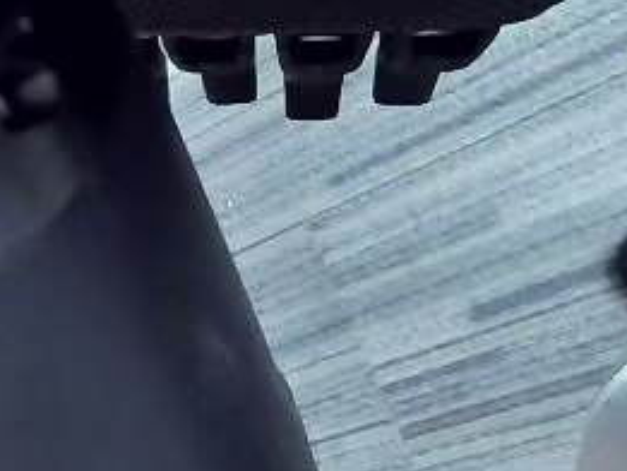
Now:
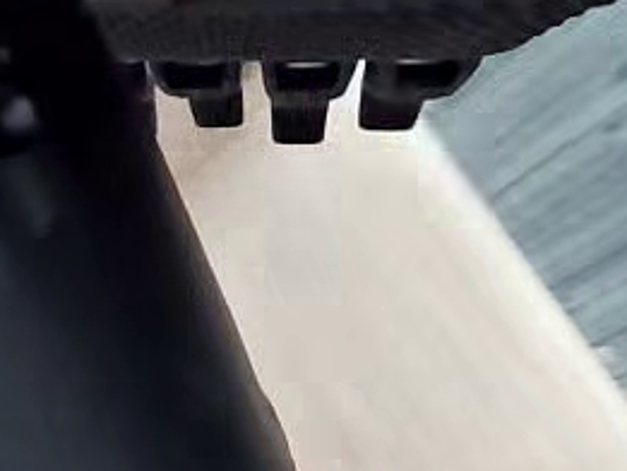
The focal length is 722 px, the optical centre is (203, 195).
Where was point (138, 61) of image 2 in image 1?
on the gripper
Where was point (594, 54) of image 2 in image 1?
[318, 154]
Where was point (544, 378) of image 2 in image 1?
hidden
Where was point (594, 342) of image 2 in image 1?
hidden
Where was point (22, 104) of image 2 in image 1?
on the gripper
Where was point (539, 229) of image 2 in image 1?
hidden
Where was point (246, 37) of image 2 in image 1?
on the gripper
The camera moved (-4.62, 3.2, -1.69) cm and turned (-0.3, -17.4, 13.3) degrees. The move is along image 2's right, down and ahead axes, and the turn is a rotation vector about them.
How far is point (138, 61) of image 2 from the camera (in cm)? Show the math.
Match in image 1: it moves with the camera, so can't triangulate
Depth ≈ 9.1 cm
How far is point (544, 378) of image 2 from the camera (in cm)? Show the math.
Match in image 1: hidden, so can't triangulate
Depth ≈ 60.6 cm
